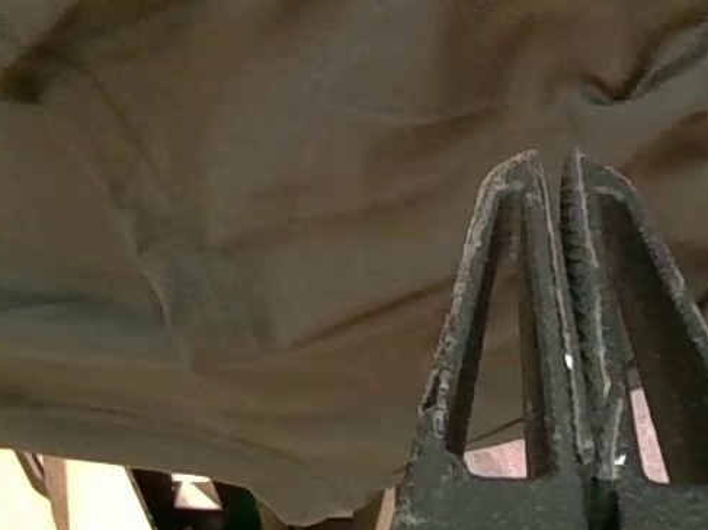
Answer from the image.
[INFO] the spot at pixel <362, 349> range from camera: 26.4 centimeters
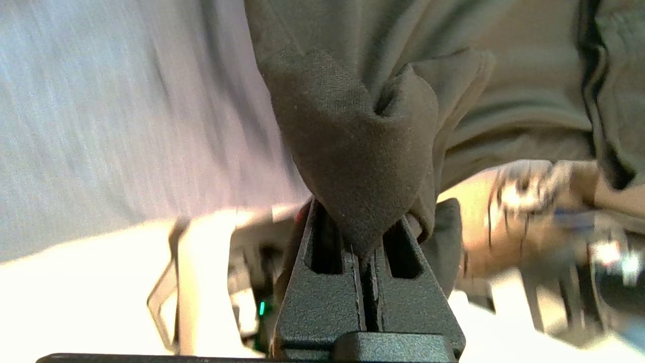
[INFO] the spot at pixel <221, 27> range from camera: 16.6 centimeters
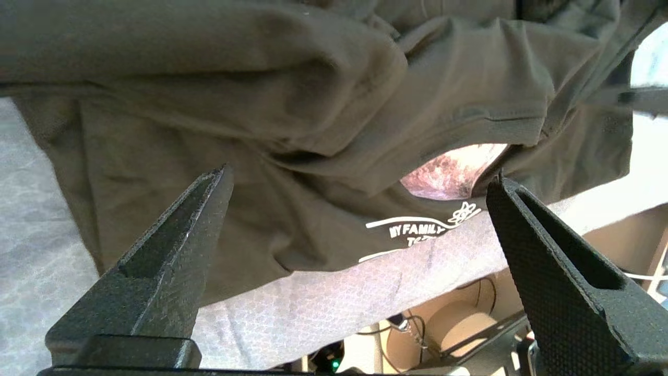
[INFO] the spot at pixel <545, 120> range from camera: 27.1 centimeters
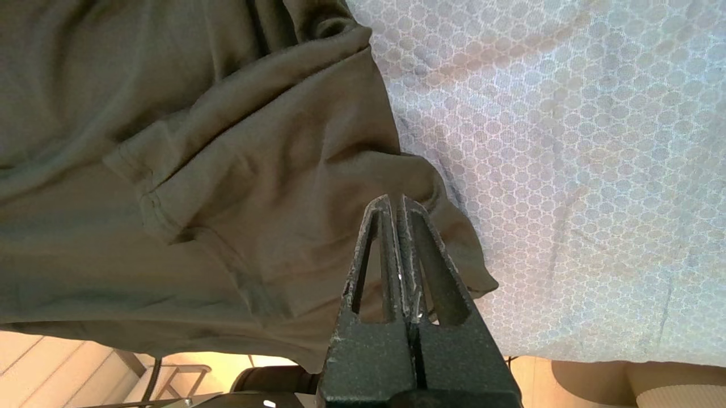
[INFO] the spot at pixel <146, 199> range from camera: 21.6 centimeters
